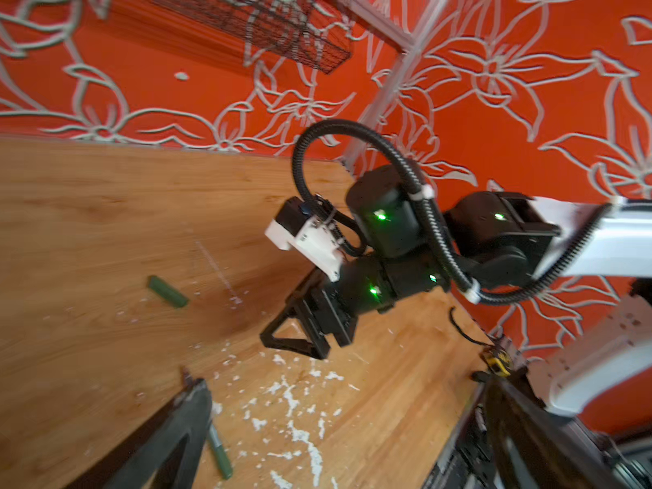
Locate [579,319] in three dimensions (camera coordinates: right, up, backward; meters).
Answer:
(0.605, -0.168, -0.623)

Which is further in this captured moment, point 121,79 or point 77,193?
point 121,79

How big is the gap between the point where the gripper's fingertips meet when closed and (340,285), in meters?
0.188

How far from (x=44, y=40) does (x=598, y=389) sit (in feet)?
2.975

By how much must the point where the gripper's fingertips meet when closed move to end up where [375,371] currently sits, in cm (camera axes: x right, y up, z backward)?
(7.9, -15.4, -37.2)

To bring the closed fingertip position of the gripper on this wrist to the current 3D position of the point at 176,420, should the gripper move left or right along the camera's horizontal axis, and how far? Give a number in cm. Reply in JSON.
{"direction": "left", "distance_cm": 4.9}

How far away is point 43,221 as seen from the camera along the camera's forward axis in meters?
0.382

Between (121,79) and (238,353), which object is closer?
(238,353)

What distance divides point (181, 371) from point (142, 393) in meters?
0.041

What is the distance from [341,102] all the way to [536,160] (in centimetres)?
53.4

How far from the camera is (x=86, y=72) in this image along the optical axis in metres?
0.454

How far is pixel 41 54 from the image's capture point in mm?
415

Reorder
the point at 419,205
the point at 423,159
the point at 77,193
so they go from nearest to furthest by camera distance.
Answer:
1. the point at 419,205
2. the point at 77,193
3. the point at 423,159

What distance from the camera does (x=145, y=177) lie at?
51.0 centimetres

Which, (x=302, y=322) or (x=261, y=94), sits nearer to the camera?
(x=302, y=322)

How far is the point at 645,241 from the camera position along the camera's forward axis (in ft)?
0.709

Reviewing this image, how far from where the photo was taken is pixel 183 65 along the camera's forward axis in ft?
1.707

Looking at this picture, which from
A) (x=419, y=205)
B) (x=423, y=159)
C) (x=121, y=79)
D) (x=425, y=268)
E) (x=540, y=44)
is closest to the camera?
(x=419, y=205)

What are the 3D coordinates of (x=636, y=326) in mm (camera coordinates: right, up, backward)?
(388, -96, -322)

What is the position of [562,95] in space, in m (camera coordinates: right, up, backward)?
(0.527, 0.310, -0.571)

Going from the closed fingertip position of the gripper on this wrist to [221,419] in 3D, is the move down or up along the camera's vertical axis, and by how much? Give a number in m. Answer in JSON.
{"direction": "down", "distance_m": 0.142}

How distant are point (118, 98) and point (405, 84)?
0.723m

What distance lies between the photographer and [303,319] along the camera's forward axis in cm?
28.9

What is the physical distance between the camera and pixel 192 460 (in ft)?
0.300

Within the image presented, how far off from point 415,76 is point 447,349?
713 mm

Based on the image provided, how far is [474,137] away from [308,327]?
27.16 inches

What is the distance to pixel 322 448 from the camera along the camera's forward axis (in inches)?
14.10
